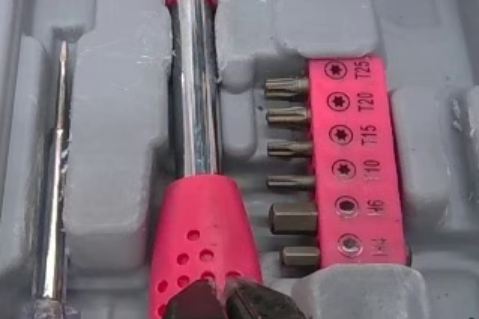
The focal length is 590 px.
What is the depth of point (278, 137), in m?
0.126
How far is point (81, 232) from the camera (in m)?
0.112
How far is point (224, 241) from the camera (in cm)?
11.0
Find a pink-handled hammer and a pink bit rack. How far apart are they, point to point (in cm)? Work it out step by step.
Pink-handled hammer: at (192, 104), depth ≈ 12.4 cm
Pink bit rack: at (328, 166), depth ≈ 11.5 cm
Offset in the image plane ≈ 3.0 cm
Depth offset = 12.4 - 11.5 = 0.9 cm
Distance = √(offset in the image plane² + depth offset²) = √(3.0² + 0.9²) = 3.1 cm
